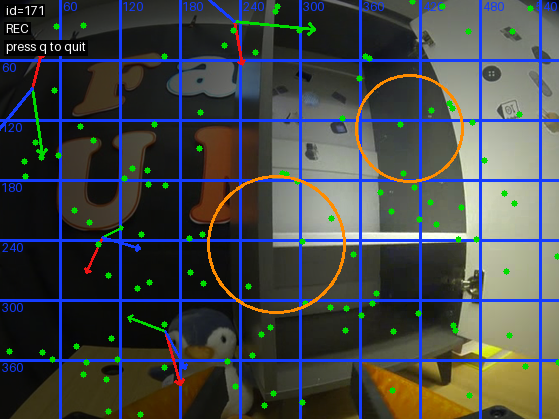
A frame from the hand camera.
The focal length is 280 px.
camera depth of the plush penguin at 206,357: 0.282 meters
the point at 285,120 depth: 0.601 meters
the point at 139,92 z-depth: 0.681 meters
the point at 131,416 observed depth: 0.064 meters
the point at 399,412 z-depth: 0.070 meters
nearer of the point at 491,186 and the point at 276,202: the point at 491,186
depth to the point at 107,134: 0.631 meters
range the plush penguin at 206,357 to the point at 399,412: 0.282 meters
